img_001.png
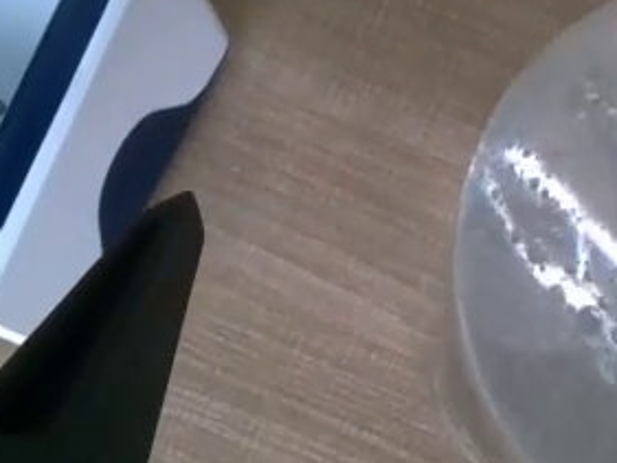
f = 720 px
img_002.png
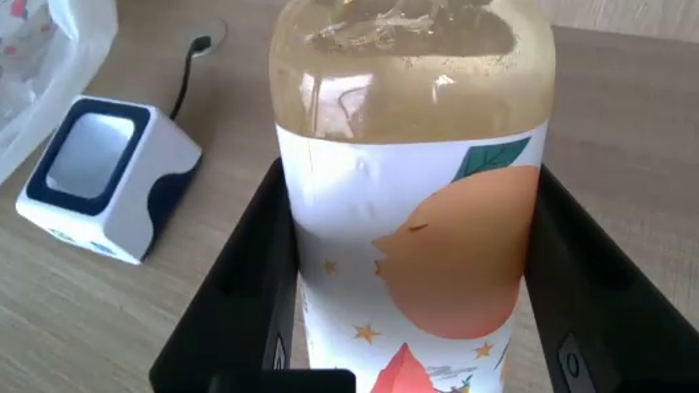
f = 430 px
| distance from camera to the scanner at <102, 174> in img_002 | 33 centimeters |
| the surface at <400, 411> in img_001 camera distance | 21 centimeters |
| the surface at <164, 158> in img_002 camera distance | 35 centimeters |
